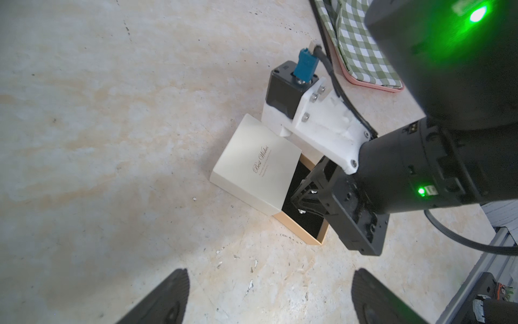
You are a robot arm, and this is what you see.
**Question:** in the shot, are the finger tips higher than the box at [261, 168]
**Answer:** no

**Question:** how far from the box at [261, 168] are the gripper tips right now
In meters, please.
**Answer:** 0.135 metres

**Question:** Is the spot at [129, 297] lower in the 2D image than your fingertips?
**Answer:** yes

